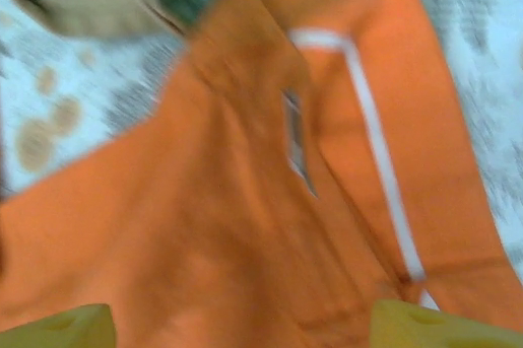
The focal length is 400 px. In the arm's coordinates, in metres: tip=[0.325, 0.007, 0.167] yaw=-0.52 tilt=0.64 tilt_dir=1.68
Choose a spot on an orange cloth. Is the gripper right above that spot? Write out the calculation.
Orange cloth: at (215, 233)
Where the gripper would land: (339, 250)
Gap right in the image ≈ -0.064 m
Gap up in the image ≈ 0.009 m
Image right, in the arm's axes = (cos(yaw), sin(yaw)) = (cos(-0.52), sin(-0.52)) = (0.868, -0.497)
Image up, in the arm's axes = (-sin(yaw), cos(yaw)) = (0.497, 0.868)
Move = gap right × image right + gap up × image up = -0.064 × (0.868, -0.497) + 0.009 × (0.497, 0.868) = (-0.051, 0.040) m
Target = tip + move = (0.325, 0.007) + (-0.051, 0.040) = (0.274, 0.047) m
Distance to move = √((-0.051)² + 0.040²) = 0.065 m
Lined up (within 0.02 m)? 0.065 ≥ 0.02, so no
